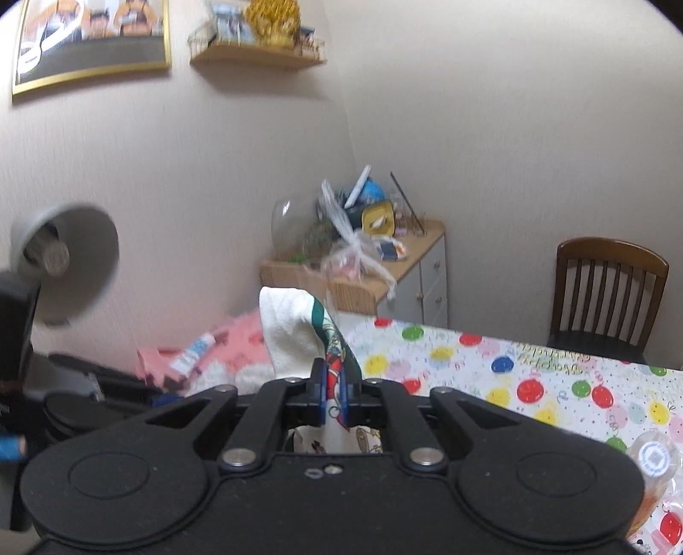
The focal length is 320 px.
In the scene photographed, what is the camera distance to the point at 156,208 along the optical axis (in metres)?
0.59

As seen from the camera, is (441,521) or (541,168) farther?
(541,168)

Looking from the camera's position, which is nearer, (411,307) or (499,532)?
(499,532)

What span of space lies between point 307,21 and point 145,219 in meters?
0.94

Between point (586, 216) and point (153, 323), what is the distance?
4.178 ft

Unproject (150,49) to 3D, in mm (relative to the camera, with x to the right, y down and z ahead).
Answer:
(-408, -533, 458)

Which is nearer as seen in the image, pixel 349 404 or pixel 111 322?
pixel 349 404

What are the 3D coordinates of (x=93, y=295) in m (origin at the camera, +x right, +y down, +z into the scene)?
(-0.278, 0.005, 0.289)

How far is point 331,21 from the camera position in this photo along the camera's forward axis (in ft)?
3.08

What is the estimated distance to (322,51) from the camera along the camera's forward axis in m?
0.94

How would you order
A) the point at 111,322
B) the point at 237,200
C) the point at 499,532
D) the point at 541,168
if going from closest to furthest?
the point at 499,532 → the point at 111,322 → the point at 237,200 → the point at 541,168

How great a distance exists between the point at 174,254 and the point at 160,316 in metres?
0.14

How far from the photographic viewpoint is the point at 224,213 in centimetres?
74.3

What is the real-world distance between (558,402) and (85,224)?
0.62 metres

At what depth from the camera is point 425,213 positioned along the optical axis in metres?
1.13

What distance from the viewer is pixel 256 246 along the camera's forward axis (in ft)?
2.75

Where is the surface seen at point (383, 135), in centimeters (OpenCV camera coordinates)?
(18.3, -57.7, 108.1)

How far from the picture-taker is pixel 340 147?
1102mm

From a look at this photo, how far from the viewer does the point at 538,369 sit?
0.42 meters

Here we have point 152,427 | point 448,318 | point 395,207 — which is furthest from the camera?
point 448,318

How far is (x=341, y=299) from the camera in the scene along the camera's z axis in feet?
2.33

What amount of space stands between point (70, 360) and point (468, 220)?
1144 millimetres

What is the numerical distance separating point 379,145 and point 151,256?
2.930 ft
